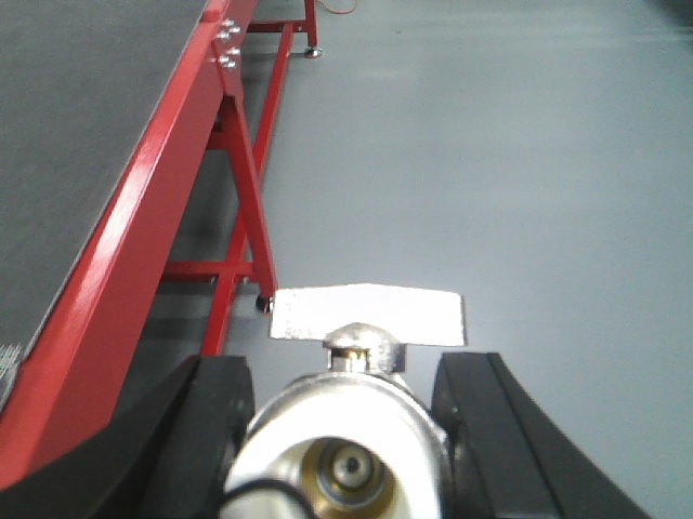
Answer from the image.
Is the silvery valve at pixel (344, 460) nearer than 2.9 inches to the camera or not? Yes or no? No
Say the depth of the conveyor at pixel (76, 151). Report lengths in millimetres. 626 millimetres
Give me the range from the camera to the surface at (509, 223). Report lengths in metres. 1.559 metres
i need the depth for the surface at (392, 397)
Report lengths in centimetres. 10.9 centimetres
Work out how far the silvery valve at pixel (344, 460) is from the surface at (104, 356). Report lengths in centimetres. 40.8 centimetres
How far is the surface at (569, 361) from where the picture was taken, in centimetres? 126.0 centimetres
